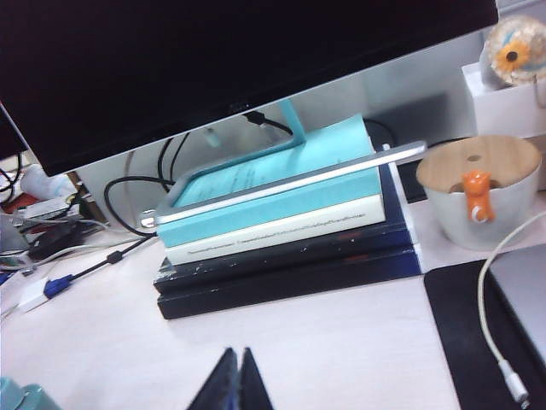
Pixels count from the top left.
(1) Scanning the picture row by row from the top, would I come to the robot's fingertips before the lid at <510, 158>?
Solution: No
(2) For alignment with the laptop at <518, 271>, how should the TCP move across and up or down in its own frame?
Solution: Right: 19.7 cm, then down: 12.7 cm
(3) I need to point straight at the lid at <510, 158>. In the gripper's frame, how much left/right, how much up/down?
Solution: Right: 21.3 cm, then down: 6.7 cm
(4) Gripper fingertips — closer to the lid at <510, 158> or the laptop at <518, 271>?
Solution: The laptop
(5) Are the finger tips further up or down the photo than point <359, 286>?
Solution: Down
